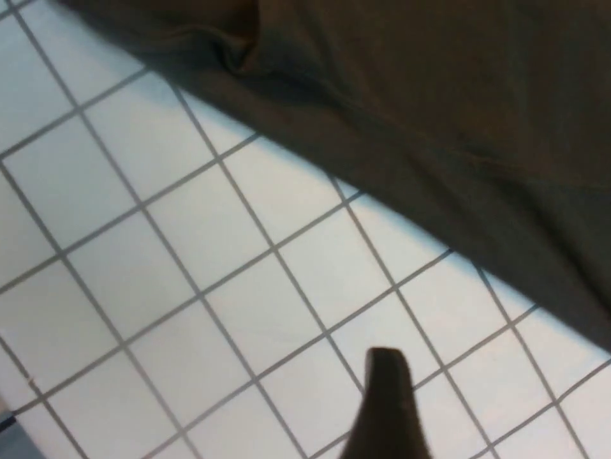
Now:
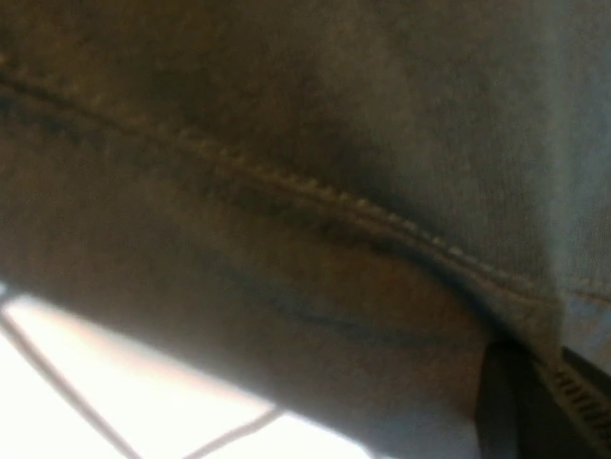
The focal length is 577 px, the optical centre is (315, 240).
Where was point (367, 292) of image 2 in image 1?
[472, 198]
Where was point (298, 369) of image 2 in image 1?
[449, 232]
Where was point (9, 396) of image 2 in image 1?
[347, 240]
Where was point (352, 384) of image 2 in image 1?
[471, 240]
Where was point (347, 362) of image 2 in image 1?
[468, 229]
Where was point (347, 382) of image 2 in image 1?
[469, 238]
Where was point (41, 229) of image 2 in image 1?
[363, 173]
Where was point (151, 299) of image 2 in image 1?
[395, 199]
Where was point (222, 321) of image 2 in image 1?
[419, 209]
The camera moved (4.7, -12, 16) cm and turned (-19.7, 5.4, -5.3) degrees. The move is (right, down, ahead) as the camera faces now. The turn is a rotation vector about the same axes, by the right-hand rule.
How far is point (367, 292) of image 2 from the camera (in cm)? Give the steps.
Same point in image 1: (472, 198)
Lens distortion: small
With the camera's turn undone = (472, 198) rotated by (19.7, -5.4, 5.3) degrees = (438, 2)
Parallax in y = 2 − 292 = -290 px
Pixels from centre = 2 − 240 = -238 px
Depth = (focal length × move down − pixels from centre × move ahead) / parallax = (577 × (-12) − (-238) × 16) / (-290) = (-6924 − (-3808)) / (-290) = -3116 / (-290) = 10.7 cm
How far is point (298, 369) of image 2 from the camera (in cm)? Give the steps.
Same point in image 1: (449, 232)
Lens distortion: small
With the camera's turn undone = (449, 232) rotated by (19.7, -5.4, 5.3) degrees = (409, 37)
Parallax in y = 37 − 369 = -332 px
Pixels from centre = 37 − 240 = -203 px
Depth = (focal length × move down − pixels from centre × move ahead) / parallax = (577 × (-12) − (-203) × 16) / (-332) = (-6924 − (-3248)) / (-332) = -3676 / (-332) = 11.1 cm
